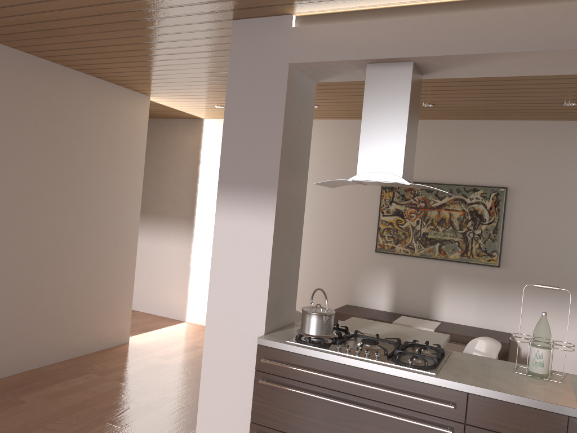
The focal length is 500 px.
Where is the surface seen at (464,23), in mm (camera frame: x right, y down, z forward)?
(838, -916, 2379)

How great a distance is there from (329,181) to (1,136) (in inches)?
111

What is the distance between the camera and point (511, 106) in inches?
174

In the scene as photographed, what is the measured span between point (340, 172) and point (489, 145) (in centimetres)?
161

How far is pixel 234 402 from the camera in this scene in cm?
288

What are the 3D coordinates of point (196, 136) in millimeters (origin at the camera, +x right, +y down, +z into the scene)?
(-1217, -1060, 6643)

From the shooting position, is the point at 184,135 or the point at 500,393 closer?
the point at 500,393

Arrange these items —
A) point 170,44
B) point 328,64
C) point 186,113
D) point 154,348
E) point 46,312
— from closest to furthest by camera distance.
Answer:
point 328,64 → point 170,44 → point 46,312 → point 154,348 → point 186,113

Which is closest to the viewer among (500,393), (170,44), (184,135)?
(500,393)

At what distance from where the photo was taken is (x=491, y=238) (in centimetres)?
502

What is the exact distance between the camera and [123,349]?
5.23 m

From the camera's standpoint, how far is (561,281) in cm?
475

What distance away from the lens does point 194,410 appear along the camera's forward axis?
12.7ft

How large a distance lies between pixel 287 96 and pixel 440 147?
9.67ft

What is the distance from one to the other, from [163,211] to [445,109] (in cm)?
395

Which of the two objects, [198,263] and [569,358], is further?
[198,263]

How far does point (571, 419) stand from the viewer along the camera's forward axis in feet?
6.82

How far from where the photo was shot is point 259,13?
2.81m

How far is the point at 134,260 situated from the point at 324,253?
213cm

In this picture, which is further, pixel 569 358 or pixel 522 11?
pixel 569 358

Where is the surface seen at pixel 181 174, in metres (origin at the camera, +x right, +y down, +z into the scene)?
(-1.45, -0.57, 6.74)

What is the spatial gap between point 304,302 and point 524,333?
2.35 meters

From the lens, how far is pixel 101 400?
390 centimetres
